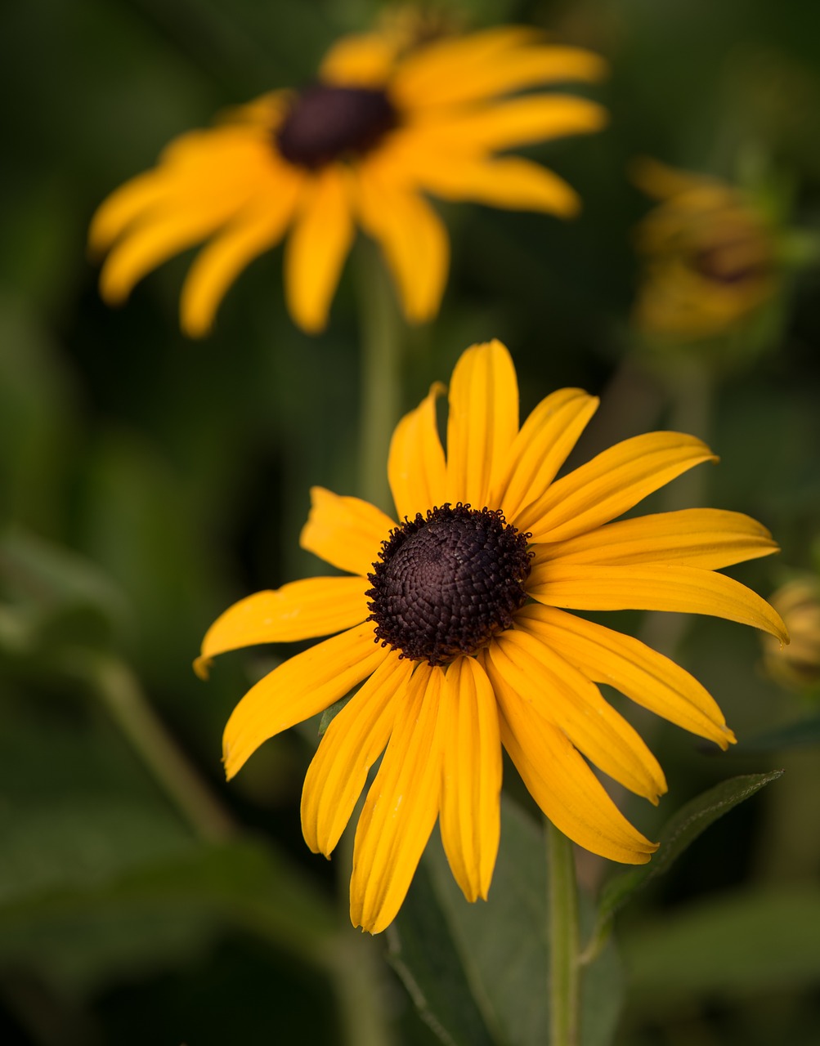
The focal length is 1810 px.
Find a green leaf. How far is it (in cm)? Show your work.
Location: (677, 843)
Opposite edges: (587, 949), (781, 770)
Apparent size = √((781 - 587)² + (949 - 770)²) = 264 px
Actual size ≈ 2.6 cm
Distance from the camera = focal length · actual size / apparent size = 1810 · 2.6 / 264 = 17.8 cm
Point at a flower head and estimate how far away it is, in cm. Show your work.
Location: (490, 634)
Opposite edges: (310, 843), (661, 433)
Apparent size = √((661 - 310)² + (843 - 433)²) = 540 px
Actual size ≈ 5.8 cm
Distance from the camera = focal length · actual size / apparent size = 1810 · 5.8 / 540 = 19.4 cm
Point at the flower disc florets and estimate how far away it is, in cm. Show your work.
Location: (449, 582)
Opposite edges: (382, 641), (513, 527)
Apparent size = √((513 - 382)² + (641 - 527)²) = 174 px
Actual size ≈ 1.9 cm
Distance from the camera = focal length · actual size / apparent size = 1810 · 1.9 / 174 = 19.8 cm
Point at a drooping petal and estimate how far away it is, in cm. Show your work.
Location: (399, 806)
Opposite edges: (369, 930), (432, 668)
Apparent size = √((432 - 369)² + (930 - 668)²) = 269 px
Actual size ≈ 2.7 cm
Distance from the camera = focal length · actual size / apparent size = 1810 · 2.7 / 269 = 18.2 cm
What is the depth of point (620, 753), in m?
0.179
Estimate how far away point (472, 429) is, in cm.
20.5
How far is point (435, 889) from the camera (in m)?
0.233
